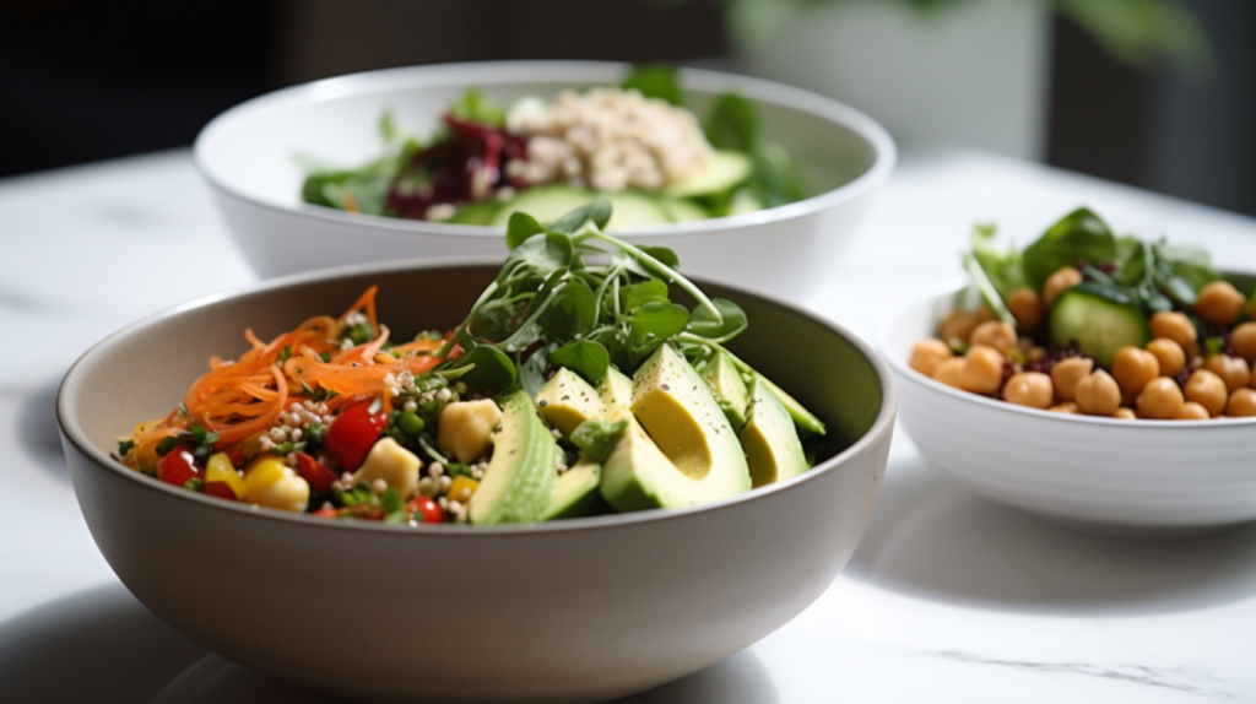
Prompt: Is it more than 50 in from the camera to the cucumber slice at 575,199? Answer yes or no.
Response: no

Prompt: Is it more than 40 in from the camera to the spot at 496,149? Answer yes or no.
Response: no

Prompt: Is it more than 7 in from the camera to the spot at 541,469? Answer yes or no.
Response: yes

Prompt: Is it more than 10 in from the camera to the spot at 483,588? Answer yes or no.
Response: yes

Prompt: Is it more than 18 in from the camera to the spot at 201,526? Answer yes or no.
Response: no

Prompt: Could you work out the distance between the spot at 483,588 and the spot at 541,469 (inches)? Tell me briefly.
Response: approx 1.4 in

